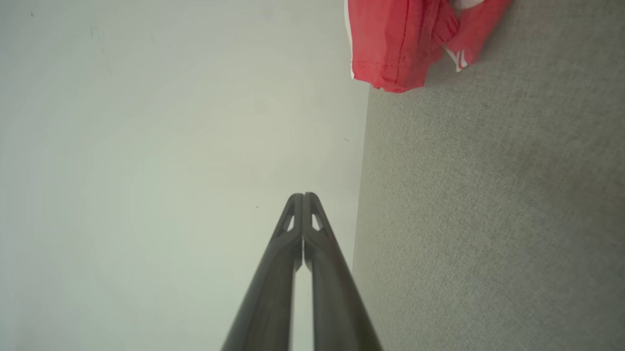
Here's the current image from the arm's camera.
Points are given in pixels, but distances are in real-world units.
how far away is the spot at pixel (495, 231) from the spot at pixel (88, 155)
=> 75.2 cm
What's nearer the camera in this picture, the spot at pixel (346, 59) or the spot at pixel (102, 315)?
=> the spot at pixel (346, 59)
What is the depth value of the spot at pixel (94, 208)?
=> 58.9 cm
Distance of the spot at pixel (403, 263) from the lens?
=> 28.8 cm
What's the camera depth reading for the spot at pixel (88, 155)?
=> 53.5 cm
